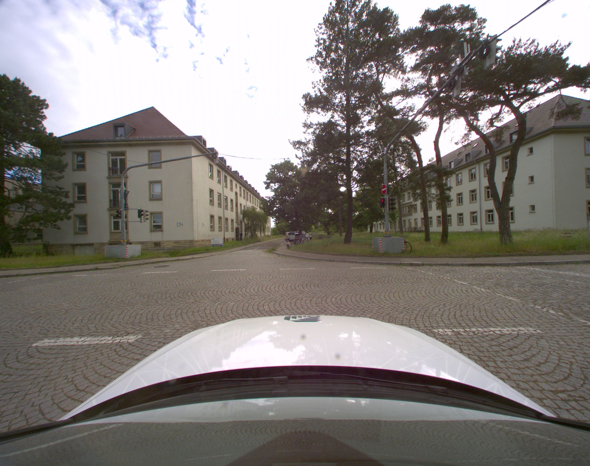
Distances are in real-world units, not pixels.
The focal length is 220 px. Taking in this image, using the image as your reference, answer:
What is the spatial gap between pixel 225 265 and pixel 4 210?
68.8 ft

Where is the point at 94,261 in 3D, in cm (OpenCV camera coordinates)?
(-1267, 184, 1364)

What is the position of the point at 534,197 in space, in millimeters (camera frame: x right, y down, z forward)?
(28194, -4087, 26451)

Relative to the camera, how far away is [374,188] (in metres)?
18.1

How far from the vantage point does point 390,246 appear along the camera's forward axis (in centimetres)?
1282

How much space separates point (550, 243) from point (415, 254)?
7.21m

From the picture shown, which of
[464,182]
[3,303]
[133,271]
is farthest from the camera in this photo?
[464,182]

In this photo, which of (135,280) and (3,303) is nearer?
(3,303)

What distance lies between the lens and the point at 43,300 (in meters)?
5.55

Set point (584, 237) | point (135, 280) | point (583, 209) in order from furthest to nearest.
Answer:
1. point (583, 209)
2. point (584, 237)
3. point (135, 280)

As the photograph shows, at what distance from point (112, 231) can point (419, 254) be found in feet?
98.9

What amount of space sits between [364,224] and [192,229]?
39.2m

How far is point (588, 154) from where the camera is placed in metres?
24.3

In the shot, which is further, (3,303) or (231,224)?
(231,224)

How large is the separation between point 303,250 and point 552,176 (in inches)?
1169

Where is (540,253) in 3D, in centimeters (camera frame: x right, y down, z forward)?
(1201, 109, 1098)

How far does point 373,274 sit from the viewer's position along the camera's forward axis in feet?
24.5

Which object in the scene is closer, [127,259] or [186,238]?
[127,259]

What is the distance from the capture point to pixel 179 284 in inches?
267

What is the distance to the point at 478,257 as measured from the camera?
10.9m

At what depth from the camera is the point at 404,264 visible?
10.4m

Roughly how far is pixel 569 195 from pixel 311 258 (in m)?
31.4

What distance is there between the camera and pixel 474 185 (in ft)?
117
